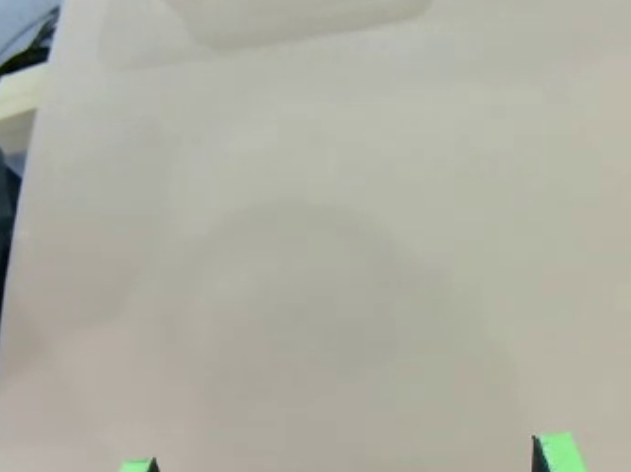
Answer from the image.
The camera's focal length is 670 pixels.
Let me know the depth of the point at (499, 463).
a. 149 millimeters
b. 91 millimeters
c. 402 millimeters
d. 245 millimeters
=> c
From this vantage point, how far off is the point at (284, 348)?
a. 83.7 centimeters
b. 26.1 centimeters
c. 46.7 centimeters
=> c
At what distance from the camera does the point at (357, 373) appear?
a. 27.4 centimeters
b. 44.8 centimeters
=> b
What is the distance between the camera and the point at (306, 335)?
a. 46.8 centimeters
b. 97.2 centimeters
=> a
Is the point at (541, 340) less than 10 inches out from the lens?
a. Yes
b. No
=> b
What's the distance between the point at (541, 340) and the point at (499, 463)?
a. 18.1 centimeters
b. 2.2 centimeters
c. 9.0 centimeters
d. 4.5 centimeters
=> c
